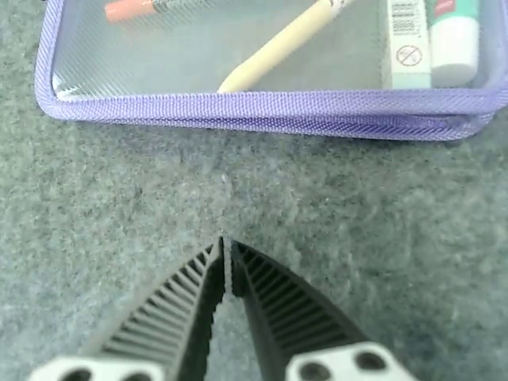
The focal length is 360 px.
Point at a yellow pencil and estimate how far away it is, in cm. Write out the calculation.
Location: (255, 67)
Endpoints: (276, 35), (291, 53)
Apparent size = sqrt((291 - 276)**2 + (53 - 35)**2) = 23 px
True size ~ 1.1 cm
Depth = focal length * true size / apparent size = 360 * 1.1 / 23 = 17.2 cm
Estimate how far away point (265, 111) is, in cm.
14.3
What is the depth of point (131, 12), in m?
0.197
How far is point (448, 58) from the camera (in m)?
0.145
